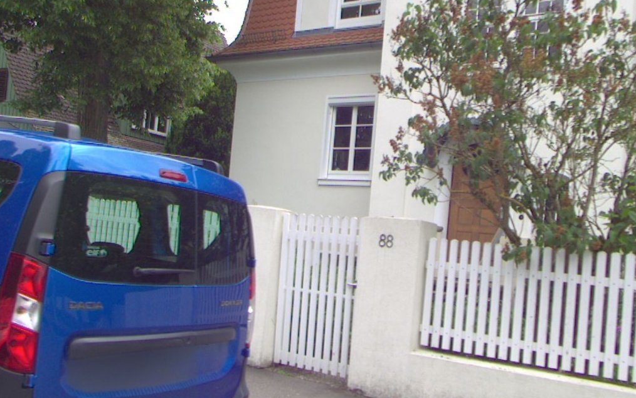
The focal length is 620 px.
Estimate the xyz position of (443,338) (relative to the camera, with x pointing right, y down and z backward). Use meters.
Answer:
(1.15, 1.24, -5.60)

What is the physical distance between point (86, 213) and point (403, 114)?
30.1 feet

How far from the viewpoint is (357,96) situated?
13.1 meters

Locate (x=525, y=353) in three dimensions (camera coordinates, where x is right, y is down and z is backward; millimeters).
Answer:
(1712, 1226, -4968)

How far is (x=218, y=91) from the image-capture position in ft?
67.8

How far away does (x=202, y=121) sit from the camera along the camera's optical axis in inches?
826

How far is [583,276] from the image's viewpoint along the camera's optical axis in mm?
5096

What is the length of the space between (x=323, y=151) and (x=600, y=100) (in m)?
9.02

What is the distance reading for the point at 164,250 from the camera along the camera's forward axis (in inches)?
166

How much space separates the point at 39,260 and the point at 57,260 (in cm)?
8

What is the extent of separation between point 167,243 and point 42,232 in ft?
5.20

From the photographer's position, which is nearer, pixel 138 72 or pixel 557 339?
pixel 557 339

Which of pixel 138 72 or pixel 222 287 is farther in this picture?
pixel 138 72

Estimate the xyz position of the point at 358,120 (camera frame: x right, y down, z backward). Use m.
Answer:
(0.87, -1.61, -13.31)

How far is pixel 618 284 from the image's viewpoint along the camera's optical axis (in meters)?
4.62

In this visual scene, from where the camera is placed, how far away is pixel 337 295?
6.04 m

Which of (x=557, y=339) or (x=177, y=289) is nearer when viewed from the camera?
(x=177, y=289)

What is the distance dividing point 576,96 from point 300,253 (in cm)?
296

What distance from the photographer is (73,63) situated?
12.2 metres

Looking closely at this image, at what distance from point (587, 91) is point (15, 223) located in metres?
3.94

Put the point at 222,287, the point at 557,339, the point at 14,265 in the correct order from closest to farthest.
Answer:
the point at 14,265 < the point at 222,287 < the point at 557,339

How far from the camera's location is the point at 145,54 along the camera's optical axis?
40.0ft

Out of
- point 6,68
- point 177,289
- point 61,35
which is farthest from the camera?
point 6,68
